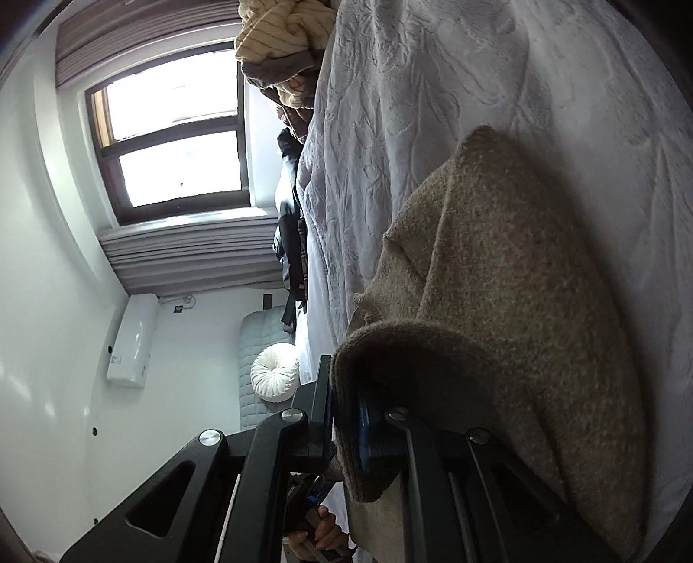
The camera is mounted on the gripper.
the spot at [165, 456] or the spot at [404, 222] in front = the spot at [404, 222]
the spot at [175, 407] z-depth = 1.62 metres
farther from camera (the spot at [145, 266] vs the spot at [401, 419]) = the spot at [145, 266]
measured depth of the spot at [234, 273] = 2.25 metres
distance from camera to the spot at [123, 186] = 1.56 metres
